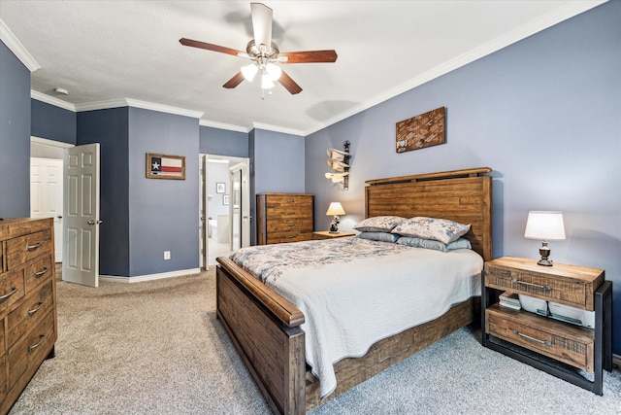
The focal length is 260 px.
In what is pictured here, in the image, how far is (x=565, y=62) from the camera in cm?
204

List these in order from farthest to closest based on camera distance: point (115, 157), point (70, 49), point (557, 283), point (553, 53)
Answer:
point (115, 157)
point (70, 49)
point (553, 53)
point (557, 283)

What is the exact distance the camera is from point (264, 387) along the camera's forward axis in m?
1.49

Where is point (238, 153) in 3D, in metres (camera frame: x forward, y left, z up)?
(5.07, 1.42, 1.07)

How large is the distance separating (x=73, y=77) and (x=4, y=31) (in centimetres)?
90

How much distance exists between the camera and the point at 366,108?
3883mm

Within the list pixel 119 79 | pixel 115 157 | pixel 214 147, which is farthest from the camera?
pixel 214 147

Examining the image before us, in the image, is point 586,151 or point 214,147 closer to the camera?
point 586,151

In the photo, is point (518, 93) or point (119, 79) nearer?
point (518, 93)

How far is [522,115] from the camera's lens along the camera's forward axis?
2285mm

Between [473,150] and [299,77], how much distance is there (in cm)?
211

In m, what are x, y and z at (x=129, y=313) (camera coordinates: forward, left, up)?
(2.76, 1.94, -1.13)

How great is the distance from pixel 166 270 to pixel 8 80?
2836mm

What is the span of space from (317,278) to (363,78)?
2654 mm

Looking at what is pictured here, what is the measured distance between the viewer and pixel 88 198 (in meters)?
3.71

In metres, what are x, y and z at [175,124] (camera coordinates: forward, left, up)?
(4.18, 2.20, 1.34)

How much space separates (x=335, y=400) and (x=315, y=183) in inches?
153

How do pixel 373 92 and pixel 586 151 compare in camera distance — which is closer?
pixel 586 151

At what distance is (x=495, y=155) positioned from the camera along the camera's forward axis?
2.47 m

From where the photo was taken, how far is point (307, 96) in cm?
365

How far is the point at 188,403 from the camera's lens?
1.50 metres

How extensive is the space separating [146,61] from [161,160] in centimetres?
166

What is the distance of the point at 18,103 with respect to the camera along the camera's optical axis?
247cm
